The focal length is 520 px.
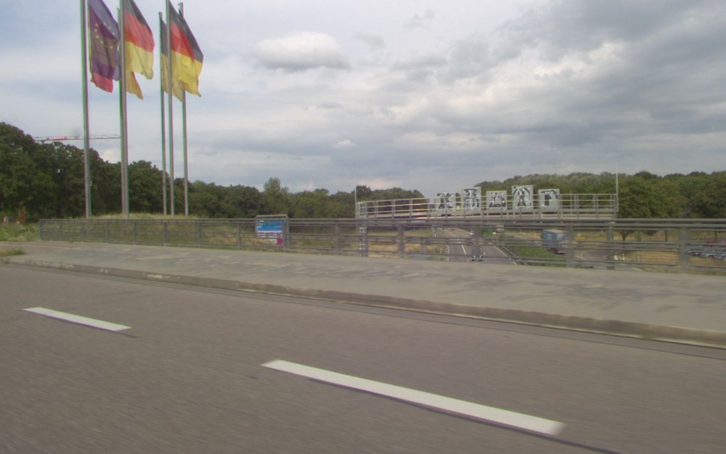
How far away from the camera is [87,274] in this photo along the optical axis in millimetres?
14340

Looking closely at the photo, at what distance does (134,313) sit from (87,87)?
41.4 meters

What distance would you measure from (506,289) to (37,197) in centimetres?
6911

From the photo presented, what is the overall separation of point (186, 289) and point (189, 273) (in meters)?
1.27

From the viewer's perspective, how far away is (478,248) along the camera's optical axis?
41.1ft

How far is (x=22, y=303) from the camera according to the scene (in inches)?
382

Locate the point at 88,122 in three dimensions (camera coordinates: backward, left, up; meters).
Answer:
(-43.62, 22.09, 8.12)

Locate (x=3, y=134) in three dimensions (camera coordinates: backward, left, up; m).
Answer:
(-63.75, 41.75, 10.46)

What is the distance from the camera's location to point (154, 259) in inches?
639

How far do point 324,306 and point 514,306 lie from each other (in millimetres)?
3164

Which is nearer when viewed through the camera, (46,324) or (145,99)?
(46,324)

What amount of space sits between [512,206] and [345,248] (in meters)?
23.0

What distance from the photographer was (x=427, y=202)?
35.8m

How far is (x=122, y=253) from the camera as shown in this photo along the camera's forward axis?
18.4 m

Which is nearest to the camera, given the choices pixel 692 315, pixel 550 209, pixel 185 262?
pixel 692 315

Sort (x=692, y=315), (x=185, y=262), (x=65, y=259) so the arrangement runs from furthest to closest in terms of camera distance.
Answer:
(x=65, y=259), (x=185, y=262), (x=692, y=315)

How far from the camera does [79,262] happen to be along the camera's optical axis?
15.9 metres

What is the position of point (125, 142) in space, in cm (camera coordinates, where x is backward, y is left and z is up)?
(-5013, 2200, 759)

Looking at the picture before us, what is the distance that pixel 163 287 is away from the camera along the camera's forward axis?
1169 centimetres

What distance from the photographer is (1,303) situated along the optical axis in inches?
383

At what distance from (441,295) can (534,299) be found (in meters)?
1.51

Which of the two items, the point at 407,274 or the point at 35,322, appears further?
the point at 407,274

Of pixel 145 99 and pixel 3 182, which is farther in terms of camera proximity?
pixel 3 182
